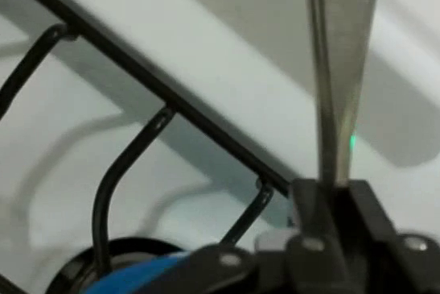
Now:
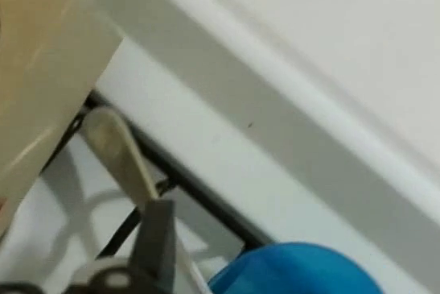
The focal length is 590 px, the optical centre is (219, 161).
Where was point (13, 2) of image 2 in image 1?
out of view
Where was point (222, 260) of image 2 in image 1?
[139, 124]
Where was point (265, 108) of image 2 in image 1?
out of view
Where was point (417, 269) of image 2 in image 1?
[362, 128]
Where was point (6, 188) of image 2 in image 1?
out of view
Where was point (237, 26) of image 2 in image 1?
out of view
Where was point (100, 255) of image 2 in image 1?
out of view
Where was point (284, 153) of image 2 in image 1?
out of view
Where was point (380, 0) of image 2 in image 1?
out of view
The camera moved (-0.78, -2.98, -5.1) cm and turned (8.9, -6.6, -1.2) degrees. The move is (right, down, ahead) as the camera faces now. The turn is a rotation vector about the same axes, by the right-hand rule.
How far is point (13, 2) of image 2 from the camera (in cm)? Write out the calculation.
Match in image 1: out of view, so can't triangulate
Depth: about 24.2 cm
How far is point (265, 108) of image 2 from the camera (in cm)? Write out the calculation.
Match in image 1: out of view, so can't triangulate
Depth: about 33.2 cm
